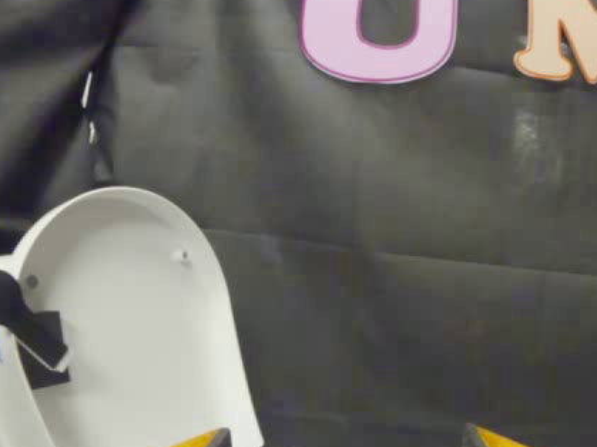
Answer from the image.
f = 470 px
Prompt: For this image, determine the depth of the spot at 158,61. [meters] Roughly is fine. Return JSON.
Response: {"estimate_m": 0.79}

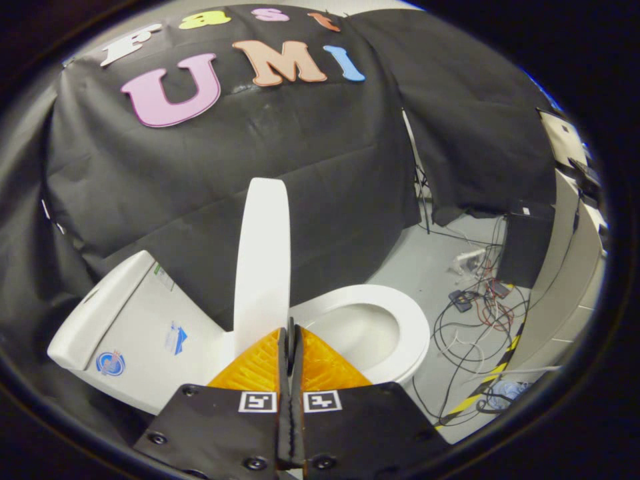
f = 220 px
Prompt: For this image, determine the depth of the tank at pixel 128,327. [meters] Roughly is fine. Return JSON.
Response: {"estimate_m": 0.19}

